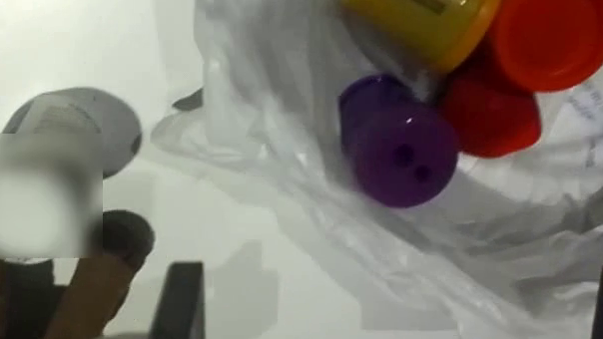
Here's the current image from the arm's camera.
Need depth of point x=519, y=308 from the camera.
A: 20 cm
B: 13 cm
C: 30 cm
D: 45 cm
C
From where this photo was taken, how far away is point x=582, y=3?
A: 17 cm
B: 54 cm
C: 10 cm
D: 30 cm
D
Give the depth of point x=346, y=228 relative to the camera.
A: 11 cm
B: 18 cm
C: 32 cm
C
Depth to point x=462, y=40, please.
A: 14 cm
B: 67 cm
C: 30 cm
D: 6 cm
C
